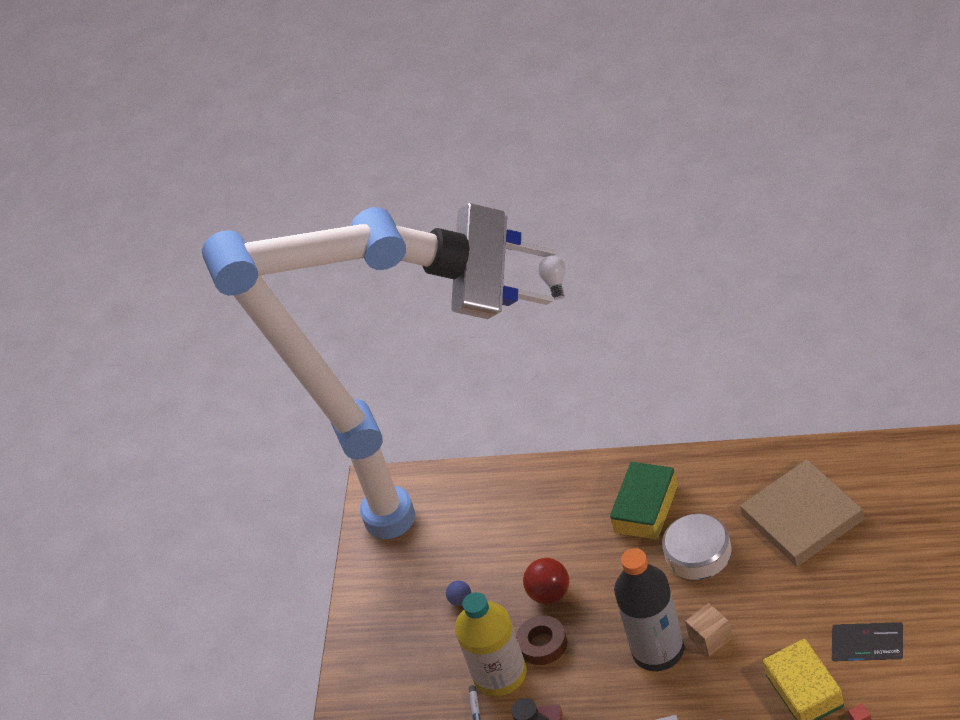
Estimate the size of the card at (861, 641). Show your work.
Real size: about 8.5 cm
Endpoints: (832, 642), (902, 640)
Apparent size = sqrt((902 - 832)^2 + (642 - 640)^2) = 70 px
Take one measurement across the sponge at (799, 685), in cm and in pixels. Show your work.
Real size: about 6.6 cm
Endpoints: (781, 698), (825, 667)
Apparent size = sqrt((825 - 781)^2 + (698 - 667)^2) = 54 px
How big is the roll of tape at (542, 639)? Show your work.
Real size: about 5.9 cm
Endpoints: (520, 647), (564, 632)
Apparent size = sqrt((564 - 520)^2 + (647 - 632)^2) = 46 px
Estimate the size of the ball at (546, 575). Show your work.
Real size: about 5.6 cm
Endpoints: (546, 558), (546, 603)
Apparent size = 603 - 558 = 45 px
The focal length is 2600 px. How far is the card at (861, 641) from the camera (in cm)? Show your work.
Depth = focal length * real size / apparent size = 2600 * 8.5 / 70 = 315.7 cm
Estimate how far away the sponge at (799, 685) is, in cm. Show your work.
Depth = focal length * real size / apparent size = 2600 * 6.6 / 54 = 317.8 cm
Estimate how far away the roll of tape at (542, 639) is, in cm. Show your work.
Depth = focal length * real size / apparent size = 2600 * 5.9 / 46 = 333.5 cm
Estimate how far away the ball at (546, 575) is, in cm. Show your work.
Depth = focal length * real size / apparent size = 2600 * 5.6 / 45 = 323.6 cm
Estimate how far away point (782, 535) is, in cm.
327.0
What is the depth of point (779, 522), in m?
3.285
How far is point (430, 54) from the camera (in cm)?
538.4
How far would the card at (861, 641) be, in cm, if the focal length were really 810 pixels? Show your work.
Depth = focal length * real size / apparent size = 810 * 8.5 / 70 = 98.4 cm
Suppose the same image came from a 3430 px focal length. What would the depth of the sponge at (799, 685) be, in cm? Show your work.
Depth = focal length * real size / apparent size = 3430 * 6.6 / 54 = 419.2 cm
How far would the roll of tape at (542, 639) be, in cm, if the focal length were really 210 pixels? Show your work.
Depth = focal length * real size / apparent size = 210 * 5.9 / 46 = 26.9 cm
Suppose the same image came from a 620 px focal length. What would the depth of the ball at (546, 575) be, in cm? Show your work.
Depth = focal length * real size / apparent size = 620 * 5.6 / 45 = 77.2 cm
